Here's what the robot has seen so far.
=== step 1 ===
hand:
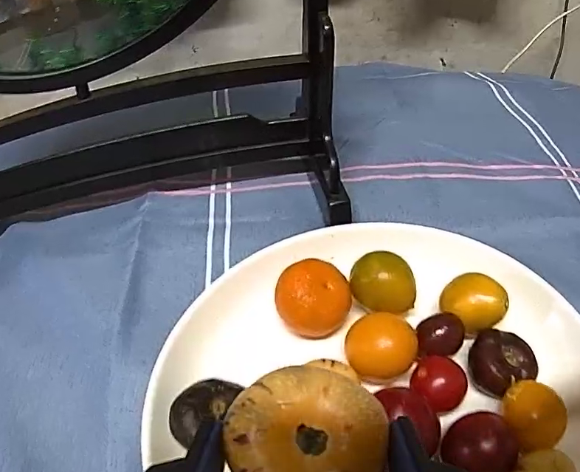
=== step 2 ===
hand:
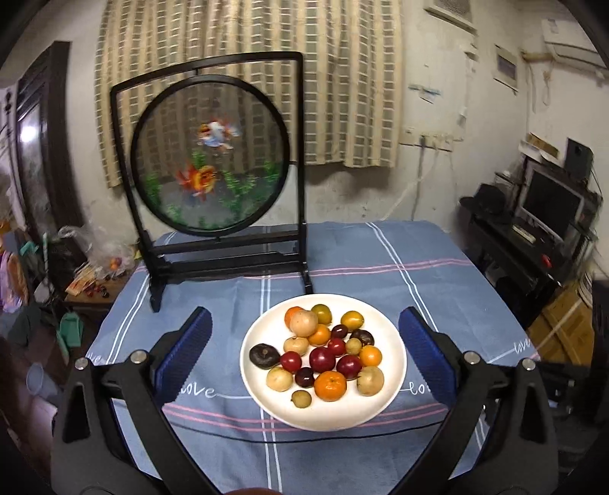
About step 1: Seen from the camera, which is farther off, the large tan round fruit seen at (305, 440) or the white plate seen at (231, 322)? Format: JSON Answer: {"value": "white plate"}
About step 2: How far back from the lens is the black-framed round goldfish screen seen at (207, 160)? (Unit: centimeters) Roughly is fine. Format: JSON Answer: {"value_cm": 36}
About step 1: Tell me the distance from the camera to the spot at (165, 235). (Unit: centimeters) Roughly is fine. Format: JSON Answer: {"value_cm": 34}
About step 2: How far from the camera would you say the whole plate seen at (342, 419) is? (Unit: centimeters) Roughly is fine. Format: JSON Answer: {"value_cm": 24}
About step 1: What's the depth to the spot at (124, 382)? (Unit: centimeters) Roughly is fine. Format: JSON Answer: {"value_cm": 24}
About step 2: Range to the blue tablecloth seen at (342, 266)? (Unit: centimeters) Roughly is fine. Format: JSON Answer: {"value_cm": 53}
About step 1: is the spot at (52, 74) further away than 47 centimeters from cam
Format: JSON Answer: {"value": false}
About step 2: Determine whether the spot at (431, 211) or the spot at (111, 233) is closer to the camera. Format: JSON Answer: {"value": "spot at (111, 233)"}
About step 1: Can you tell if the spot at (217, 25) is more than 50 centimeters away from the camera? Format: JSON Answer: {"value": true}
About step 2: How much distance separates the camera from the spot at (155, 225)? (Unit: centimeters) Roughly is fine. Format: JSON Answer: {"value_cm": 110}
